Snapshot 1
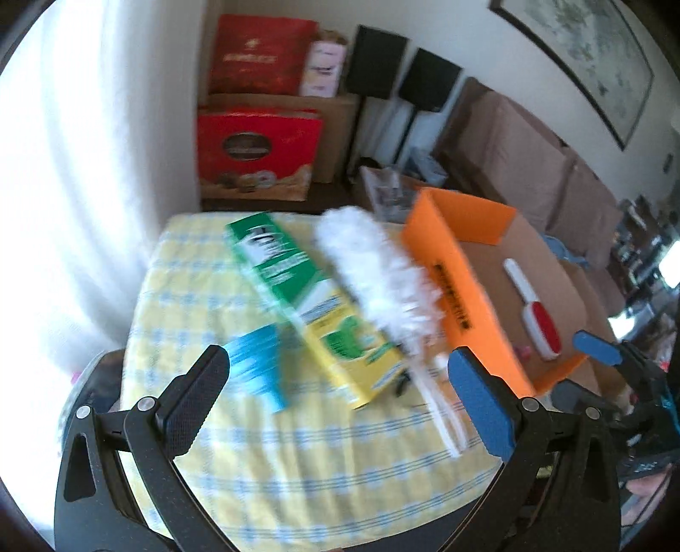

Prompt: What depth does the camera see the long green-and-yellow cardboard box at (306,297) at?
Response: Roughly 23.7 cm.

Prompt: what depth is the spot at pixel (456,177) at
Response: Roughly 85.9 cm.

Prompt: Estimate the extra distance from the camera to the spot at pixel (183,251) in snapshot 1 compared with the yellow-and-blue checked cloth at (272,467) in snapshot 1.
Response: Roughly 11.3 cm.

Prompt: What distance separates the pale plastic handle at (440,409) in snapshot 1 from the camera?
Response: Roughly 22.7 cm.

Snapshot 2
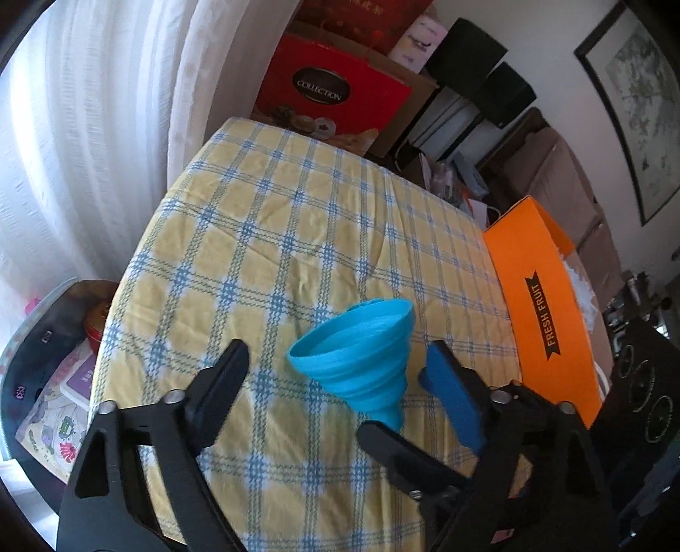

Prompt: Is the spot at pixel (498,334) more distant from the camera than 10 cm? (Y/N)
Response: Y.

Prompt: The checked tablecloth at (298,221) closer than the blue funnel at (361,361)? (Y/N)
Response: N.

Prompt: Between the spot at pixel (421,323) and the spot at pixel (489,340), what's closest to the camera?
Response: The spot at pixel (421,323).

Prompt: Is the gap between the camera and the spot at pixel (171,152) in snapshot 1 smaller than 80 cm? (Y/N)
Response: Y.

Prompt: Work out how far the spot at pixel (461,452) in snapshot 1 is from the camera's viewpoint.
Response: Roughly 20.3 cm.

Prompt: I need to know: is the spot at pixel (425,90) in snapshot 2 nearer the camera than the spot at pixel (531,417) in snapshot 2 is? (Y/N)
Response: N.

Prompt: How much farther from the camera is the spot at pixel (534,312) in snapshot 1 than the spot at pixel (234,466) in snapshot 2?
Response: 23.3 cm.

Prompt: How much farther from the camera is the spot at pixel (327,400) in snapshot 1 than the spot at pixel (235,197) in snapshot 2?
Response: 5.2 cm.

